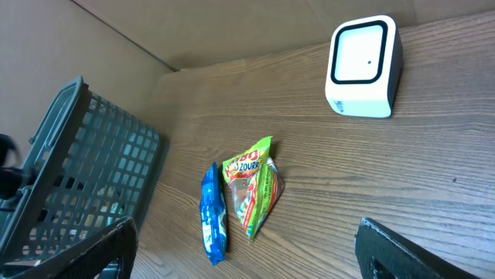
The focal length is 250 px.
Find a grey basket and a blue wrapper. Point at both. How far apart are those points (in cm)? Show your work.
Grey basket: pixel (98, 151), depth ≈ 58.5 cm
Blue wrapper: pixel (212, 204), depth ≈ 48.5 cm
Gap in the image plane ≈ 29.7 cm
Depth gap = 58.5 − 48.5 = 10.0 cm
Straight-line distance = √(gap in the image plane² + depth gap²) = √(29.7² + 10.0²) = 31.3 cm
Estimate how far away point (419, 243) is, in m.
0.29
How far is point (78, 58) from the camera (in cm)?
85.0
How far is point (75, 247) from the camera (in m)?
0.07
